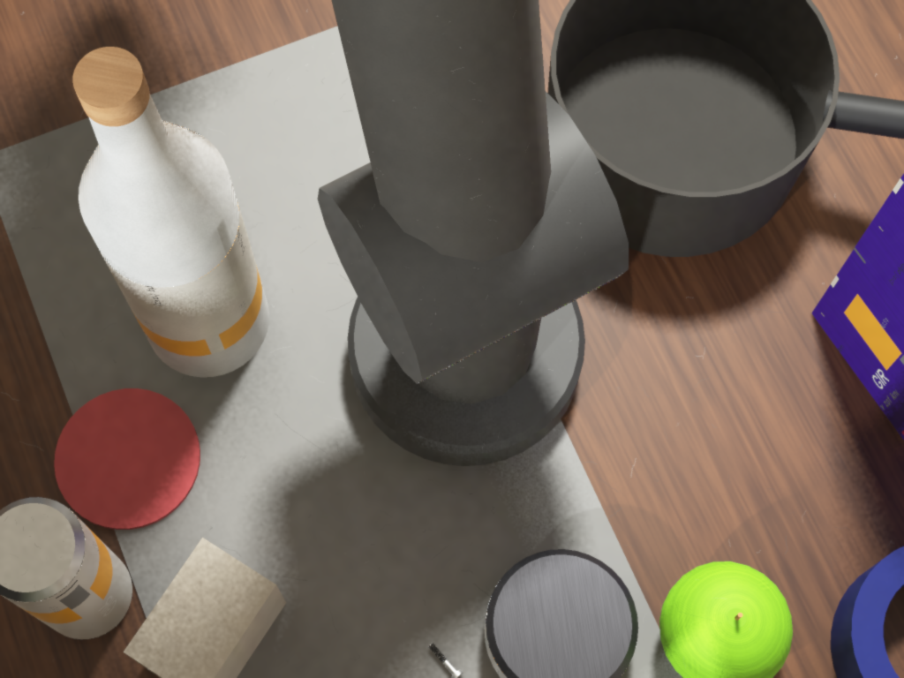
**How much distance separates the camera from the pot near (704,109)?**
Roughly 989mm

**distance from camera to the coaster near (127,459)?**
Roughly 906mm

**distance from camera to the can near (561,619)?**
Roughly 846mm

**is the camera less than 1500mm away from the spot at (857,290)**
Yes

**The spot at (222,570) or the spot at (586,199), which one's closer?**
The spot at (586,199)

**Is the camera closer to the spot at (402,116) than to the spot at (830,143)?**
Yes

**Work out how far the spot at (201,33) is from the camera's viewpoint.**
Roughly 1010mm

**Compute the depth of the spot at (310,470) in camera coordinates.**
Roughly 909mm

